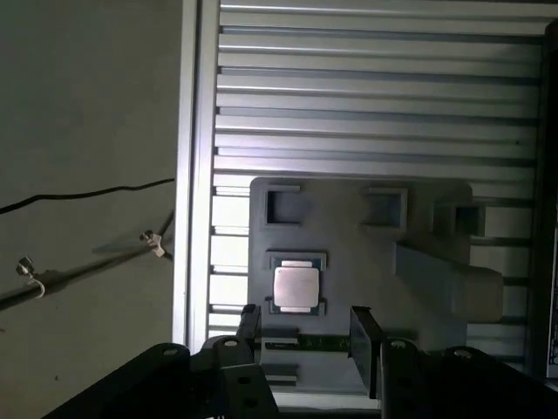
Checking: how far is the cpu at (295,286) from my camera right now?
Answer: 32.5 centimetres
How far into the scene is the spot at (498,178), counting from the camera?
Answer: 33.9 centimetres
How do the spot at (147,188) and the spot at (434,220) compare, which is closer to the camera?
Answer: The spot at (434,220)
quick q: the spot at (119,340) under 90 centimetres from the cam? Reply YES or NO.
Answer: NO
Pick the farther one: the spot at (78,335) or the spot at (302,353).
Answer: The spot at (78,335)
